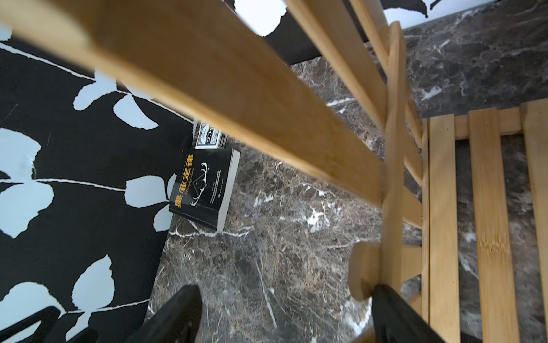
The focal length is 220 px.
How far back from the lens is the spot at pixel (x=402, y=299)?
0.080 meters
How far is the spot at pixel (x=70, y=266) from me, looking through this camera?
0.461 meters
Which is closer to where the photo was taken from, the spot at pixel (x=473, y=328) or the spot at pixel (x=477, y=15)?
the spot at pixel (x=473, y=328)
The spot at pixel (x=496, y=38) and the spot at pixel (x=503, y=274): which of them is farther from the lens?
the spot at pixel (x=496, y=38)
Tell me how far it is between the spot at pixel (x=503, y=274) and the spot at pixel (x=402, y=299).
0.154 meters
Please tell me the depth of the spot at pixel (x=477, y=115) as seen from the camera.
0.191 meters
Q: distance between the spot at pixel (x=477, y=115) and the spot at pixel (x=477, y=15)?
0.116 meters
